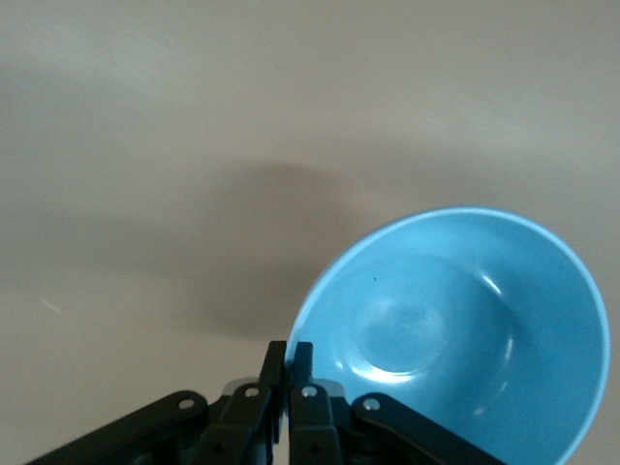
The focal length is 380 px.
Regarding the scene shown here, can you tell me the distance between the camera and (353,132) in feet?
0.81

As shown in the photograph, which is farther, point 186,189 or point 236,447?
point 186,189

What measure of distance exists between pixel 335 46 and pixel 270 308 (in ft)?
0.60

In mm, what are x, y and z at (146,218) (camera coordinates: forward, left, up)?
(252, 112, 12)

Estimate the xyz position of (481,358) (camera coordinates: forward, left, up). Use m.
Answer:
(0.192, -0.087, -0.063)

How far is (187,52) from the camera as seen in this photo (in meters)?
0.23

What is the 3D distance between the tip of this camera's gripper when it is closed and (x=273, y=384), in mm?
39

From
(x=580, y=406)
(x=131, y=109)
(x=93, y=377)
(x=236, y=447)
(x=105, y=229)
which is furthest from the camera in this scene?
(x=93, y=377)

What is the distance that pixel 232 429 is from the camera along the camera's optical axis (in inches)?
3.62

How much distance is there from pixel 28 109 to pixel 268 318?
0.20 meters

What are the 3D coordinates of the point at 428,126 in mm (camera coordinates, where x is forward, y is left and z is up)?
(249, -77, 73)

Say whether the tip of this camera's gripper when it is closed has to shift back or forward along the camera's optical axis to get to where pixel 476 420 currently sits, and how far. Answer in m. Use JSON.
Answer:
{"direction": "forward", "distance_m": 0.020}

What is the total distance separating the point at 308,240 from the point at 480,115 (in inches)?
5.65

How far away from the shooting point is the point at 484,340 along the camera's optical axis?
0.19m

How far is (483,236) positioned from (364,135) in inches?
4.39

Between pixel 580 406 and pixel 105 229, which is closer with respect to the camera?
pixel 580 406

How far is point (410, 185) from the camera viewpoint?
26.0 cm

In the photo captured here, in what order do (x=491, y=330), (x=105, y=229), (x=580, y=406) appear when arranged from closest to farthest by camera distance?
(x=580, y=406)
(x=491, y=330)
(x=105, y=229)

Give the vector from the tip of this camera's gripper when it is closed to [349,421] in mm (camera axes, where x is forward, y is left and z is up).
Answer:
(-54, -21, 8)

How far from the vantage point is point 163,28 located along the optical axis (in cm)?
22.0

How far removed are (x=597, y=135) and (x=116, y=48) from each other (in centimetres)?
31.9

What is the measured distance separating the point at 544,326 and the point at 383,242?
8.7 cm

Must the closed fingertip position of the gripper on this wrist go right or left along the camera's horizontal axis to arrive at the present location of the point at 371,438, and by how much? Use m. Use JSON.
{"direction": "right", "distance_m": 0.027}

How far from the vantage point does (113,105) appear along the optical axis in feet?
0.76

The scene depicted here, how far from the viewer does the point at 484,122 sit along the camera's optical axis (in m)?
0.25

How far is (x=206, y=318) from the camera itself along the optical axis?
0.913 ft

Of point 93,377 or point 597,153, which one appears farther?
point 93,377
